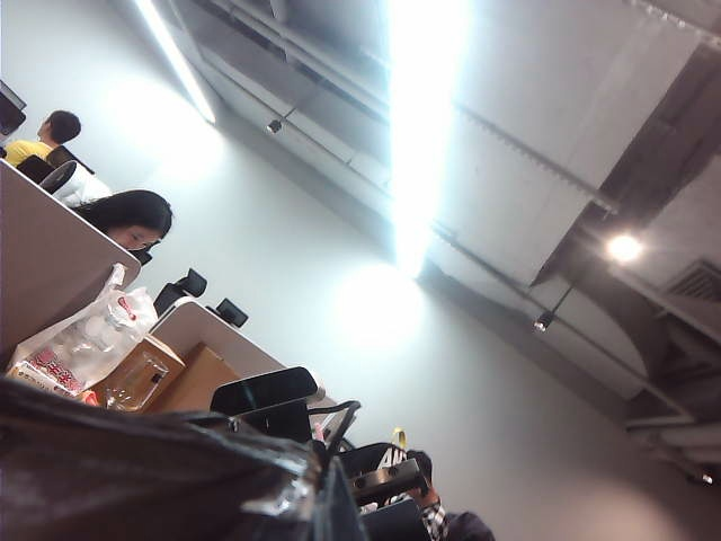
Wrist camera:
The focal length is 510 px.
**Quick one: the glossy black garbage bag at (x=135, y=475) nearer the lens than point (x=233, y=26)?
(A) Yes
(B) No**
A

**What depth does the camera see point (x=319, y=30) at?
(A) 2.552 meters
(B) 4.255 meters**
B

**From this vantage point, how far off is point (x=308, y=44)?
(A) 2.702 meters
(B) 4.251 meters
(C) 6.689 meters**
B

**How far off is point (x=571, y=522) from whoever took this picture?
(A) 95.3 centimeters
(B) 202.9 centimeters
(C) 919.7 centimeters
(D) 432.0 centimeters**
D

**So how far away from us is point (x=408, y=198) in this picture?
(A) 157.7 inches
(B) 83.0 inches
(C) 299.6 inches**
A

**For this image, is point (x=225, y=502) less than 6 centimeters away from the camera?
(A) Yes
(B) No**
B

